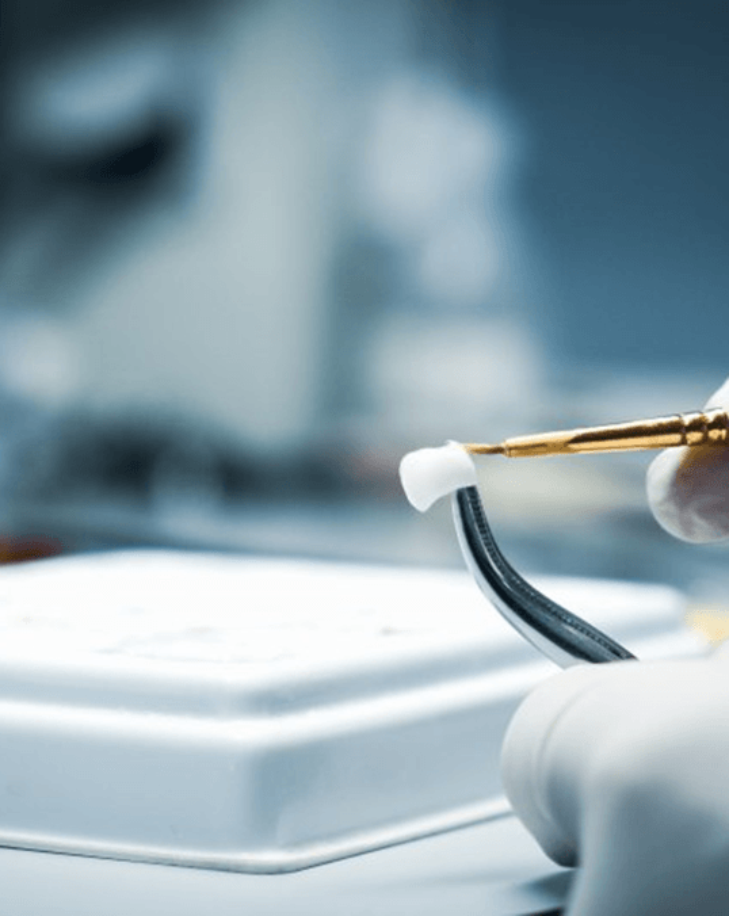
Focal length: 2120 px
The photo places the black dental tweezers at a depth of 235 mm.
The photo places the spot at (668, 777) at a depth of 189 mm.
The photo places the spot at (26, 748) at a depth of 238 mm.
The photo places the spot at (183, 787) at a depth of 232 mm.
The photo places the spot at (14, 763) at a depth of 238 mm.
